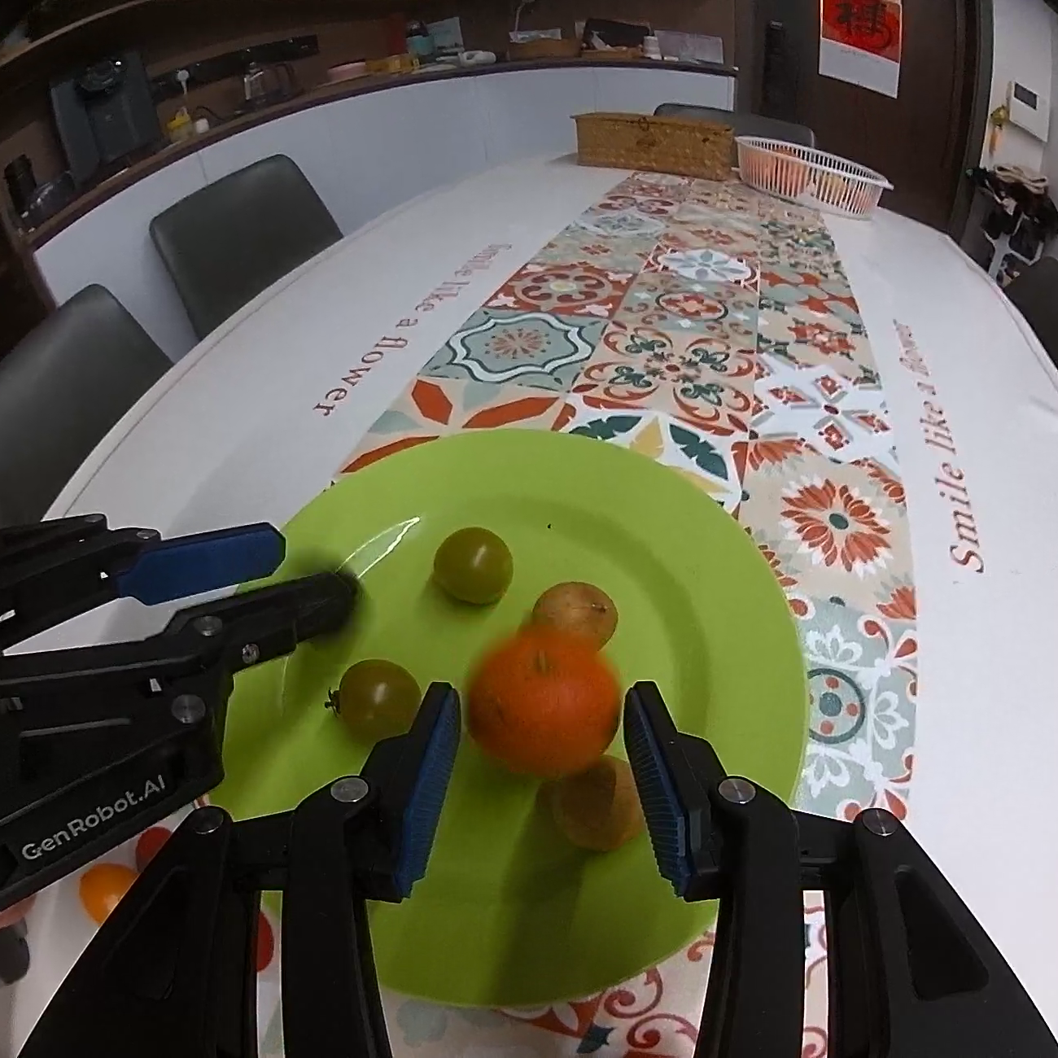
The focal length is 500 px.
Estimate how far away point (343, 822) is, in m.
0.066
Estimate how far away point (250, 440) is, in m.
0.275
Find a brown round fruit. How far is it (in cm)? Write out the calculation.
Position in the image: (576, 613)
Edges: (540, 595), (617, 625)
Span in pixels = √((617 − 540)² + (625 − 595)²) = 83 px
Physical span ≈ 2.7 cm
Distance from the camera = focal length × physical span ÷ span in pixels = 500 × 2.7 ÷ 83 = 16.3 cm
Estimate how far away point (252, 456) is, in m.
0.265
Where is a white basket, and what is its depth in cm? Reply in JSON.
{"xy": [812, 176], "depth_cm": 50.0}
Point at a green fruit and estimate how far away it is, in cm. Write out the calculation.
Position in the image: (472, 564)
Edges: (437, 549), (510, 583)
Span in pixels = √((510 − 437)² + (583 − 549)²) = 81 px
Physical span ≈ 2.9 cm
Distance from the camera = focal length × physical span ÷ span in pixels = 500 × 2.9 ÷ 81 = 17.9 cm
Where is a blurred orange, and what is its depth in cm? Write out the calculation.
Position in the image: (544, 705)
Edges: (468, 687), (619, 717)
Span in pixels = √((619 − 468)² + (717 − 687)²) = 154 px
Physical span ≈ 3.3 cm
Distance from the camera = focal length × physical span ÷ span in pixels = 500 × 3.3 ÷ 154 = 10.7 cm
